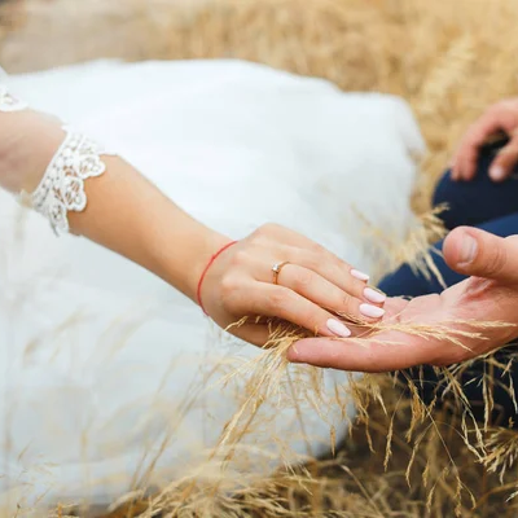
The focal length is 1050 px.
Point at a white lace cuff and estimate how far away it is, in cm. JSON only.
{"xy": [67, 180], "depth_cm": 75.6}
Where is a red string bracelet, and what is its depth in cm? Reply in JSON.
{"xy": [206, 270], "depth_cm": 71.7}
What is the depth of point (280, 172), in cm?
97.0
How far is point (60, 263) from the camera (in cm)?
86.1
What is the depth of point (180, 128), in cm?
101.7
